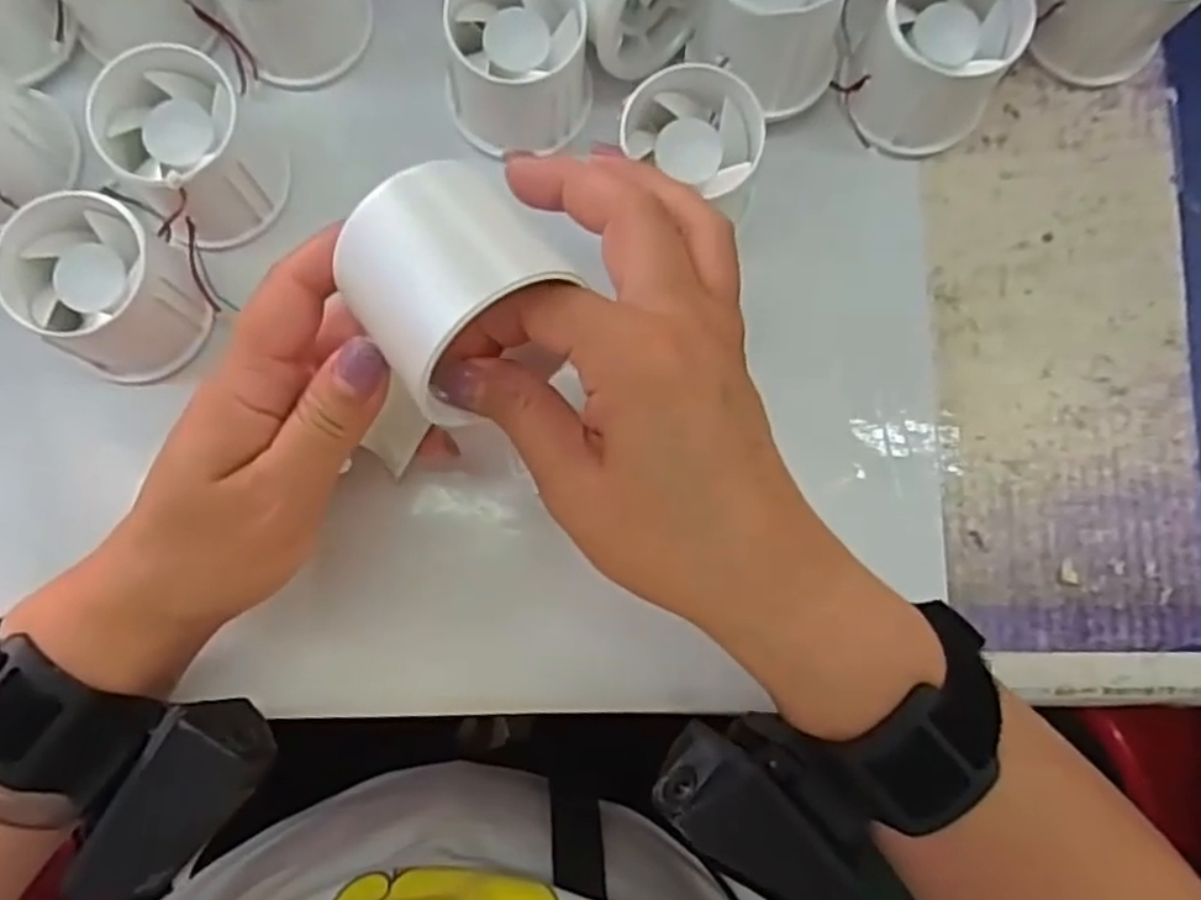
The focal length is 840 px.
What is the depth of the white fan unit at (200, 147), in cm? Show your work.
Edge pixels: (111, 60), (256, 237)
Actual size ≈ 8.4 cm
Apparent size = √((256 - 111)² + (237 - 60)²) = 229 px
Distance = focal length × actual size / apparent size = 840 × 8.4 / 229 = 30.8 cm
